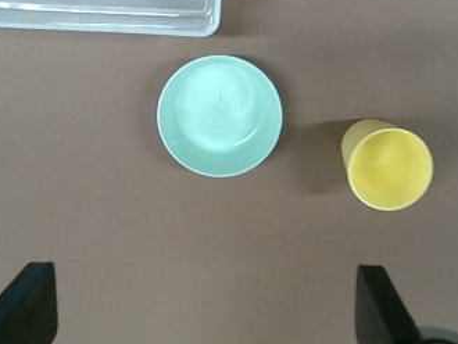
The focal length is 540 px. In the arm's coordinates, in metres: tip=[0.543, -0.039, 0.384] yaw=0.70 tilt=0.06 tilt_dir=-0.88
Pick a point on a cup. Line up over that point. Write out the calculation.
Cup: pixel (387, 160)
Going straight down, the gripper lands at: (229, 99)
Offset right in the picture ≈ 0.159 m
Offset up in the picture ≈ -0.064 m
Picture right, in the arm's axes = (cos(yaw), sin(yaw)) = (cos(0.70), sin(0.70)) = (0.765, 0.644)
Picture up, in the arm's axes = (-sin(yaw), cos(yaw)) = (-0.644, 0.765)
Move = offset right × picture right + offset up × picture up = 0.159 × (0.765, 0.644) + (-0.064) × (-0.644, 0.765) = (0.163, 0.053) m
Target = tip + move = (0.543, -0.039) + (0.163, 0.053) = (0.706, 0.014) m
Distance to move = √(0.163² + 0.053²) = 0.171 m
Lined up to begin with (within 0.02 m)? 0.171 ≥ 0.02, so no
